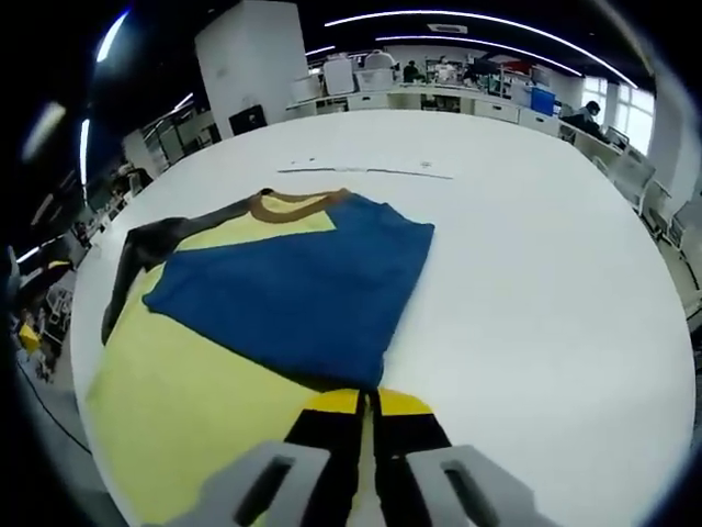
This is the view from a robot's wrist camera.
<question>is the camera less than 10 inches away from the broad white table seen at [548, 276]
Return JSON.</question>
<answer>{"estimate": true}</answer>
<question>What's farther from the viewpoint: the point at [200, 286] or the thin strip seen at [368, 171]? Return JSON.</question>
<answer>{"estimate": "thin strip seen at [368, 171]"}</answer>
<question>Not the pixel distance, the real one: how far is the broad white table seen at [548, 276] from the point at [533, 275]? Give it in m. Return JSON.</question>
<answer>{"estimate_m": 0.018}</answer>
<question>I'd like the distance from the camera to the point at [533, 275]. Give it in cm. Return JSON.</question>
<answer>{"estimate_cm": 15.7}</answer>
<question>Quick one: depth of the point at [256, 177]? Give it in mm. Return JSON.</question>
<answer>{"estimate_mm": 374}</answer>
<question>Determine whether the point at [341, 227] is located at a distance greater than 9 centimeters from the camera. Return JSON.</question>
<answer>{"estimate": true}</answer>
